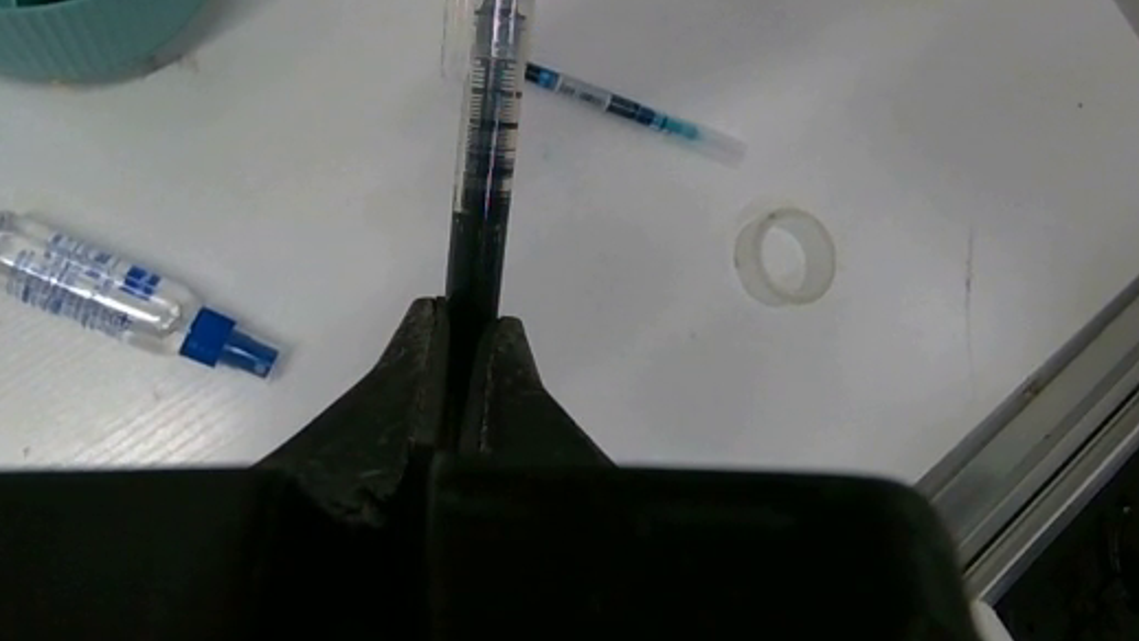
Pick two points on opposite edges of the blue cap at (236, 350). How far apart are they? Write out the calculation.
Physical size ≈ 3.7 cm
Edges: (189, 329), (271, 366)
Size in the image = √((271 − 189)² + (366 − 329)²) = 90 px
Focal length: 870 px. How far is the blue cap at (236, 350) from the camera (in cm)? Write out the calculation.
Distance from the camera = focal length × physical size / size in the image = 870 × 3.7 / 90 = 35.8 cm
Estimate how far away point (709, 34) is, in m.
0.485
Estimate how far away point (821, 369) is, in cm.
46.2
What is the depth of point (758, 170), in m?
0.476
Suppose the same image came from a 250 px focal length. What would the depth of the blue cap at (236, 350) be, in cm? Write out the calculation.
Distance from the camera = focal length × physical size / size in the image = 250 × 3.7 / 90 = 10.3 cm
